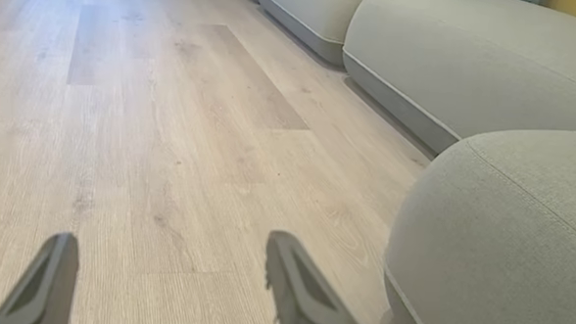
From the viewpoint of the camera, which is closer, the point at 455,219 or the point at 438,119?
the point at 455,219

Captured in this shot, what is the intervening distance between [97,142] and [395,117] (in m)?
0.946

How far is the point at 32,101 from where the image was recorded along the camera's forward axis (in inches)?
51.02

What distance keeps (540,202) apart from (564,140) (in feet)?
0.472

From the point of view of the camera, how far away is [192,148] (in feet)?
4.008

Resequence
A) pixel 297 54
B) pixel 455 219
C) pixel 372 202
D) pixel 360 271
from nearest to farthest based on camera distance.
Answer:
pixel 455 219 → pixel 360 271 → pixel 372 202 → pixel 297 54

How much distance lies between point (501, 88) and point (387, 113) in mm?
510

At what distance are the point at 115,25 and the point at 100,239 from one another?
153.1 cm

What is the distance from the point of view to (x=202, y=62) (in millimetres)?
1851

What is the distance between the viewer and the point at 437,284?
24.64 inches

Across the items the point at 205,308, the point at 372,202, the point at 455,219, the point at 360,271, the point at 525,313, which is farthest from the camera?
the point at 372,202

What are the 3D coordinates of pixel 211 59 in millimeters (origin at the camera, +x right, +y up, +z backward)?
(-303, 403, -1890)

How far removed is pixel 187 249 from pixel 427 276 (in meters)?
0.419

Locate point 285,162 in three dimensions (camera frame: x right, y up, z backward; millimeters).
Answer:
(-10, -1, -1243)

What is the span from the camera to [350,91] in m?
1.788

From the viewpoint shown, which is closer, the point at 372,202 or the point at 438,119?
the point at 372,202

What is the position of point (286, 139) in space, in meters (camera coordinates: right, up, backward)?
(-0.009, 0.061, -1.362)

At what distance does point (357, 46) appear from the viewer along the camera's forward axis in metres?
1.782

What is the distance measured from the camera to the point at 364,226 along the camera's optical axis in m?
1.051

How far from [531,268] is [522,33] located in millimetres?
902

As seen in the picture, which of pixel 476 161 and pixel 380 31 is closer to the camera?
pixel 476 161

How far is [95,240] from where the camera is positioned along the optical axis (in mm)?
834

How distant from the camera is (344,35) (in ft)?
6.334
